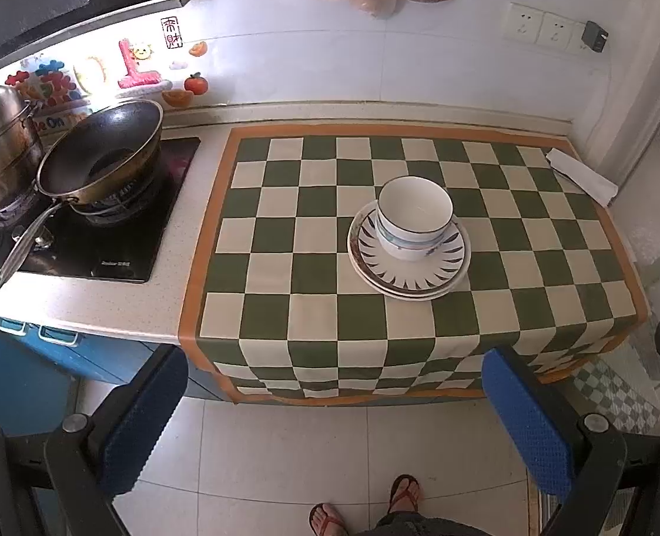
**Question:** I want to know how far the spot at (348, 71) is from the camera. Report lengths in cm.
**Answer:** 70.6 centimetres

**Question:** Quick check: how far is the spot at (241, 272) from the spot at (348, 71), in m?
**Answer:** 0.488 metres

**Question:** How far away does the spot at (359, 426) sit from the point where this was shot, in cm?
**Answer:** 116.2 centimetres

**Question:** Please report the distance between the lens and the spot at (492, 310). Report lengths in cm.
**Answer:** 55.6 centimetres

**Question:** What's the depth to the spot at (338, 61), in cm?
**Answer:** 68.4 centimetres

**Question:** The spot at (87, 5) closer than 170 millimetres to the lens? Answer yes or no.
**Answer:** No

